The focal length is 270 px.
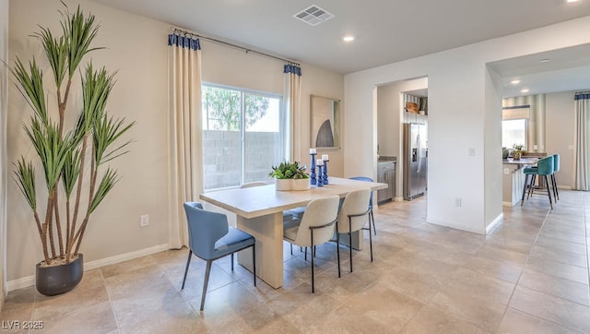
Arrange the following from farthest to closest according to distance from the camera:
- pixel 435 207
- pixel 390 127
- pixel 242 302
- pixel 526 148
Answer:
pixel 526 148, pixel 390 127, pixel 435 207, pixel 242 302

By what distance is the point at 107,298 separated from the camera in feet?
7.43

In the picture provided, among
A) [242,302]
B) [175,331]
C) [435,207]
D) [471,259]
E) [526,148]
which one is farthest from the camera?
[526,148]

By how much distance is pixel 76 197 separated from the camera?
245 cm

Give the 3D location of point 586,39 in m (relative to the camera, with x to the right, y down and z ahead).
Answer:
(3.23, -1.41, 3.01)

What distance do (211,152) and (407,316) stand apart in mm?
2931

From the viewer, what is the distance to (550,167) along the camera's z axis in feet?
17.9

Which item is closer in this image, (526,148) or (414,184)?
(414,184)

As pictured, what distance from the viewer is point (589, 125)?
6988 millimetres

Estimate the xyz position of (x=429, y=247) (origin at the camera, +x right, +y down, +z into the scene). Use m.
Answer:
(1.65, 0.99, 3.35)

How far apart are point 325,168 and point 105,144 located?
89.6 inches

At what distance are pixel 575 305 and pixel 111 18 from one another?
16.1ft

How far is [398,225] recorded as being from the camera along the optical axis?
427 cm

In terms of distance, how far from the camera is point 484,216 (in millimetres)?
3832

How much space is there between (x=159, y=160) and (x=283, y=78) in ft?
7.63

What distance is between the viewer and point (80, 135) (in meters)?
2.36

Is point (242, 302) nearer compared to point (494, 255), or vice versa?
point (242, 302)

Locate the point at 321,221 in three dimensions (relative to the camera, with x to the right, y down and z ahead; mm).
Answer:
(228, 476, 2359)

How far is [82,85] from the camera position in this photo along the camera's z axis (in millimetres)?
2568

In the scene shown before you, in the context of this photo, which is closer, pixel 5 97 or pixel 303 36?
pixel 5 97

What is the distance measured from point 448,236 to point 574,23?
2.86m

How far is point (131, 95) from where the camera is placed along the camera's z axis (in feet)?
9.75

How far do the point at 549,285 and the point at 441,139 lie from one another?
7.64 feet
